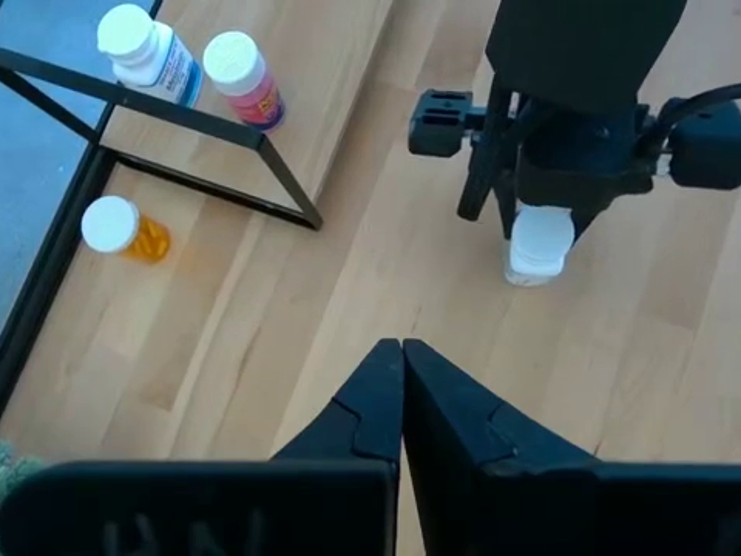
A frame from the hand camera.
- object width the white cap at pixel (108, 224): 5 cm
- further back: the white bottle at pixel (541, 244) or the white cap at pixel (108, 224): the white cap
